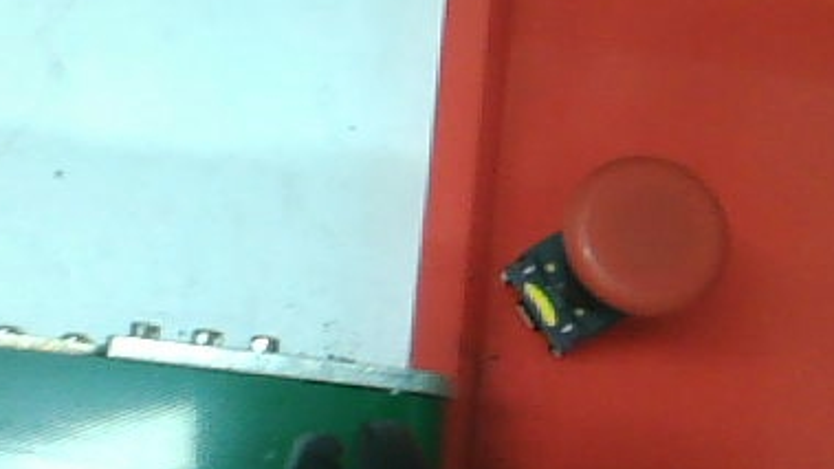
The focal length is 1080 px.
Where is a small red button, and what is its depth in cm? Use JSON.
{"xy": [648, 225], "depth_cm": 24.8}
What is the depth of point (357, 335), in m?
0.315
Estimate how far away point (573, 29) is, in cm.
34.3
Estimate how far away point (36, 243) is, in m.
0.317
